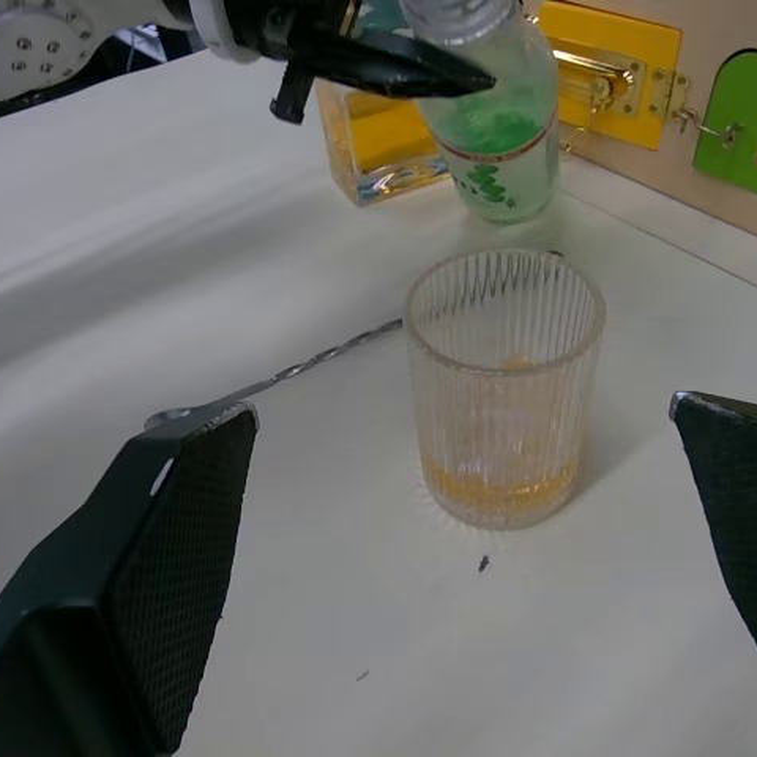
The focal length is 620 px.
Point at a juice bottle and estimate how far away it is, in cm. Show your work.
Location: (494, 119)
Edge pixels: (424, 118), (556, 95)
Size in pixels = sqrt((556 - 424)^2 + (118 - 95)^2) = 134 px
Actual size ≈ 7.2 cm
Depth = focal length * actual size / size in pixels = 620 * 7.2 / 134 = 33.3 cm
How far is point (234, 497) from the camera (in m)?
0.089
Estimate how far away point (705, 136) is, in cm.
36.7
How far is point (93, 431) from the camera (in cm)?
31.4
